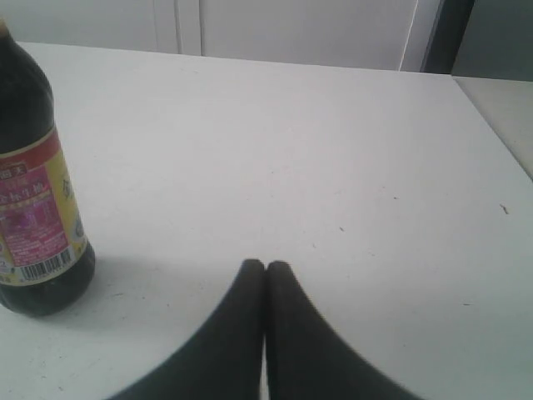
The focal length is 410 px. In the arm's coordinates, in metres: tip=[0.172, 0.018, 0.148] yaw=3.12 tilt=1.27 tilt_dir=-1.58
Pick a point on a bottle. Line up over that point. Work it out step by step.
Bottle: at (33, 208)
Spot straight below the gripper: below the image
Gap right in the image ≈ -0.129 m
Gap up in the image ≈ 0.099 m
Image right, in the arm's axes = (cos(yaw), sin(yaw)) = (cos(3.12), sin(3.12)) = (-1.000, 0.022)
Image up, in the arm's axes = (-sin(yaw), cos(yaw)) = (-0.022, -1.000)
Move = gap right × image right + gap up × image up = -0.129 × (-1.000, 0.022) + 0.099 × (-0.022, -1.000) = (0.127, -0.102) m
New position = tip + move = (0.172, 0.018) + (0.127, -0.102) = (0.299, -0.084) m
Length of the move = √(0.127² + (-0.102)²) = 0.163 m
Lined up before the move (within 0.02 m)? 0.163 ≥ 0.02, so no
